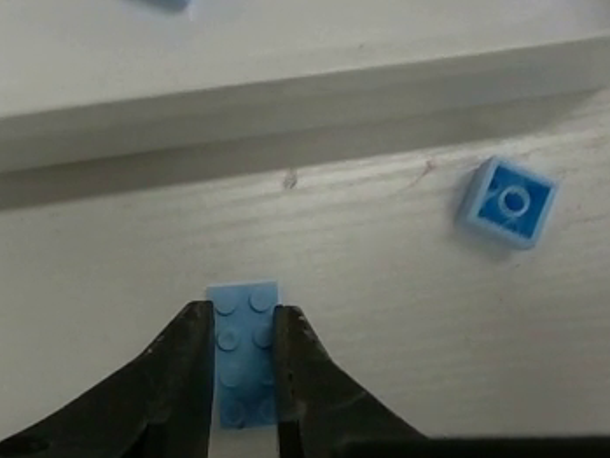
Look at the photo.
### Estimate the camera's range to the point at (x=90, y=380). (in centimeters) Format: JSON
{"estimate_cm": 15.0}

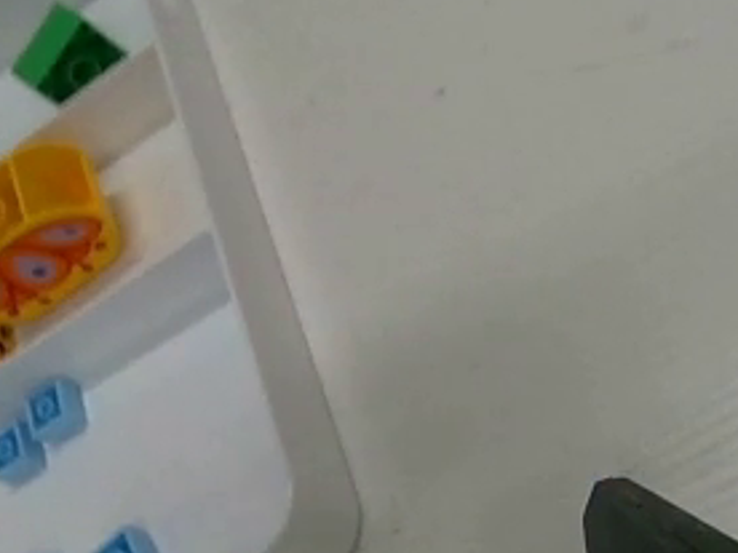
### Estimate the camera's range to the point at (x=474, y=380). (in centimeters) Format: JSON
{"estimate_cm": 29.1}

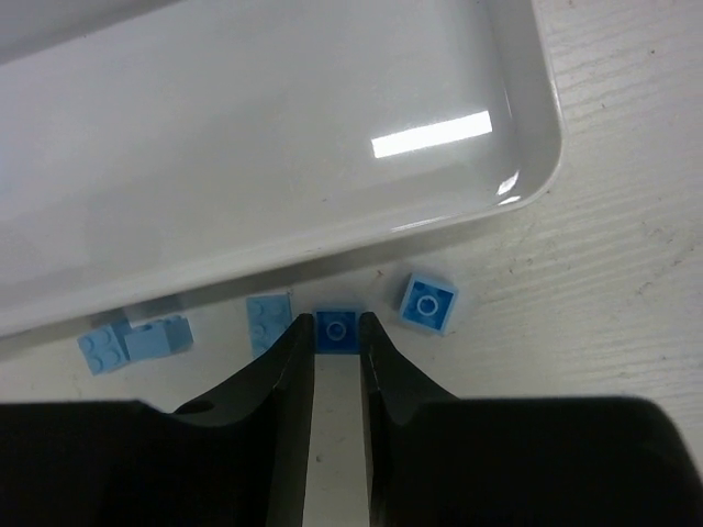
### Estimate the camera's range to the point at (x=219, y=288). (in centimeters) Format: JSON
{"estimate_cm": 15.9}

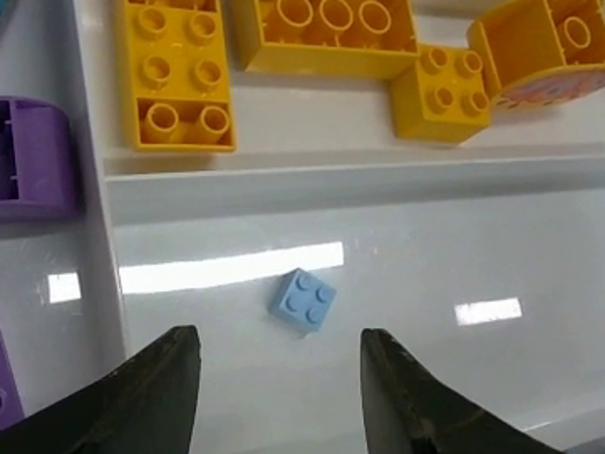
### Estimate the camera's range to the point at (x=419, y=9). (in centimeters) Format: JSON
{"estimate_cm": 27.4}

